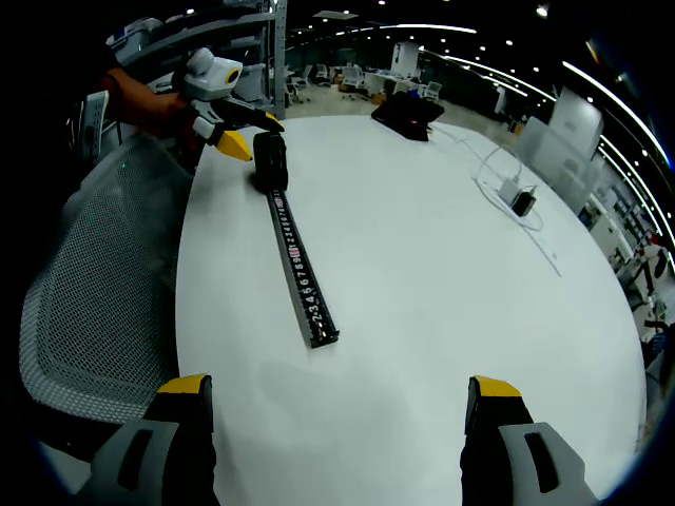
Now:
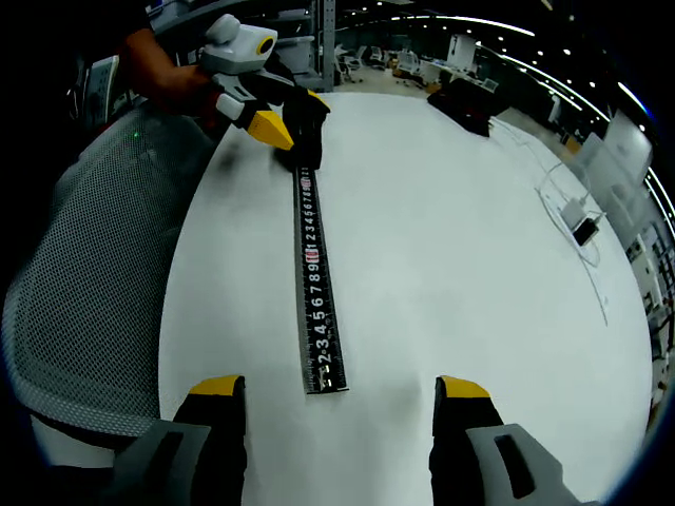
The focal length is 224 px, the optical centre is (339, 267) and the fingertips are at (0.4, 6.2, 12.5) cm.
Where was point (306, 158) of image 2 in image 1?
[274, 181]
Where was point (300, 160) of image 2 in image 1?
[269, 183]
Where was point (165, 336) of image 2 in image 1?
[181, 342]
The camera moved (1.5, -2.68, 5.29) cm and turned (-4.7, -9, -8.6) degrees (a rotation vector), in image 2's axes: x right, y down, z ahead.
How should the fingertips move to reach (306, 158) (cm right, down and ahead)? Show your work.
In image 1: (274, 181)
Lens distortion: too large to triangulate
Depth ≈ 24.1 cm
Right of the camera ≈ -3.9 cm
Down from the camera ≈ -12.9 cm
Offset = (right, down, depth) − fingertips = (-3.9, -12.9, 24.1) − (0.4, 6.2, 12.5) = (-4.3, -19.1, 11.6) cm
Would the fingertips close on that exact spot? no
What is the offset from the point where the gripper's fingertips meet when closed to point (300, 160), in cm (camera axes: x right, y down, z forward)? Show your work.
In image 1: (269, 183)
Lens distortion: too large to triangulate
Depth ≈ 24.2 cm
Right of the camera ≈ -4.7 cm
Down from the camera ≈ -12.7 cm
Offset = (right, down, depth) − fingertips = (-4.7, -12.7, 24.2) − (0.4, 6.2, 12.5) = (-5.1, -18.9, 11.7) cm
Would the fingertips close on that exact spot? no
